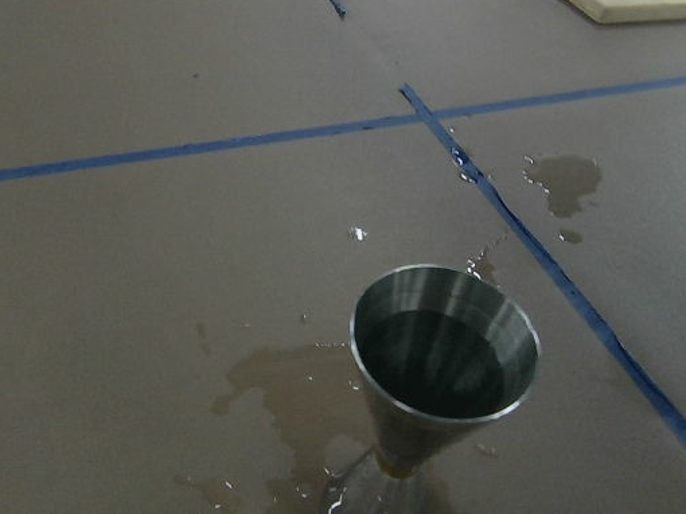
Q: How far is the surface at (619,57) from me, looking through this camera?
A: 525 millimeters.
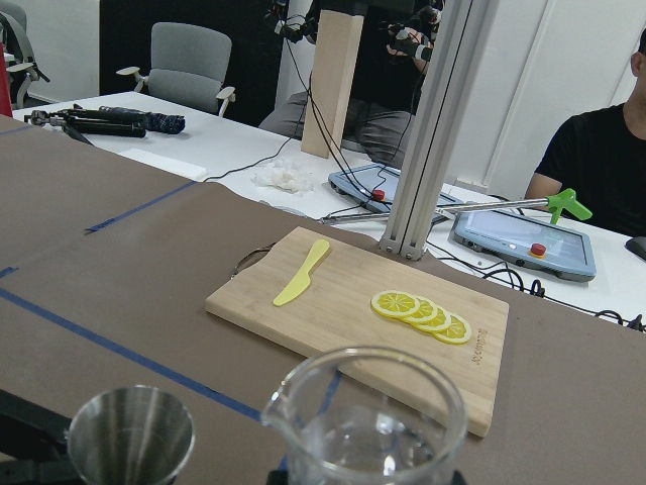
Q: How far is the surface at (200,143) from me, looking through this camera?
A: 1332 millimeters.
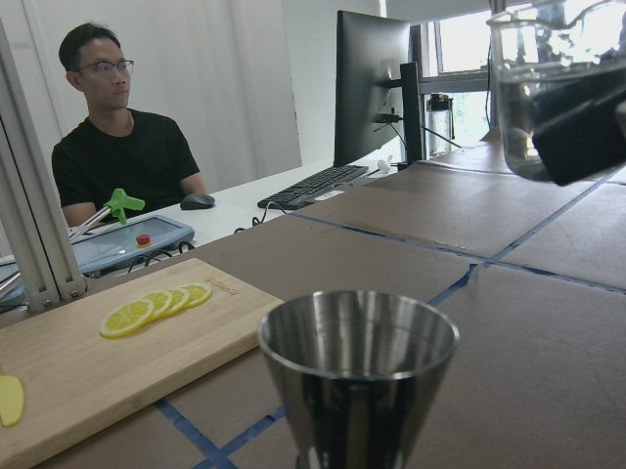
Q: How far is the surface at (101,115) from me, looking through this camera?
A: 1515 millimeters.
